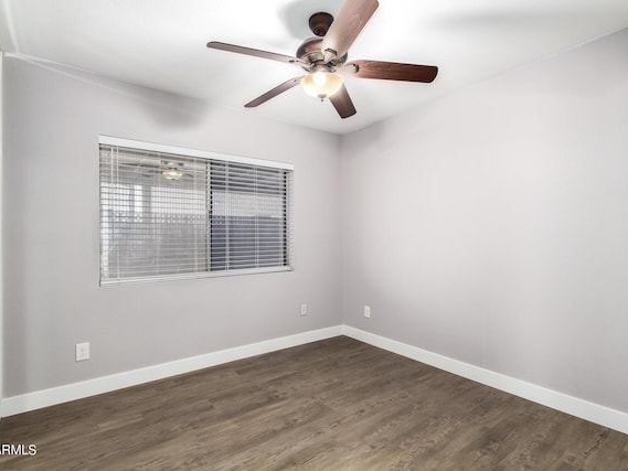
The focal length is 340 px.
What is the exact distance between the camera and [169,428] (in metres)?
2.08

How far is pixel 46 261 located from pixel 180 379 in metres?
1.33

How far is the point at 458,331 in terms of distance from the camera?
2883 mm

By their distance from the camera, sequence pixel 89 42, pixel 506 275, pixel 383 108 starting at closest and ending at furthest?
pixel 89 42 → pixel 506 275 → pixel 383 108

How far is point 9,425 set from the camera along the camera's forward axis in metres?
2.11

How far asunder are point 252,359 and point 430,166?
96.7 inches

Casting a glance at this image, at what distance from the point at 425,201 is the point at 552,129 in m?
1.09

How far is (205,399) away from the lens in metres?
2.45

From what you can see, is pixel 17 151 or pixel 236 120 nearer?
pixel 17 151

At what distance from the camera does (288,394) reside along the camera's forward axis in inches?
100

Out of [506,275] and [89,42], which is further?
[506,275]

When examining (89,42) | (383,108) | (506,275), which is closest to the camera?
(89,42)

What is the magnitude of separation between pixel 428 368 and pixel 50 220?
3197 millimetres

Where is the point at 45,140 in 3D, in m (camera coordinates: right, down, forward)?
(-1.87, -0.66, 2.35)

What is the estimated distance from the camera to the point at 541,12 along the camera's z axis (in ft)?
6.11

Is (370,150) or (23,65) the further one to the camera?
(370,150)

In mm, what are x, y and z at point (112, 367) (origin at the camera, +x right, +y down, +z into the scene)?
(-1545, 1013, 2593)

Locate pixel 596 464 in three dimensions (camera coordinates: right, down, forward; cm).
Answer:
(146, 118, 176)

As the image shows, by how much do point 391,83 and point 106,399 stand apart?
10.5 feet

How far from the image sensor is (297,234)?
3.65m

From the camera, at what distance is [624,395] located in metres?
2.04

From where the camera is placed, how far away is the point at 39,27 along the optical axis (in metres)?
1.97

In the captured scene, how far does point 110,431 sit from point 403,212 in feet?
9.34
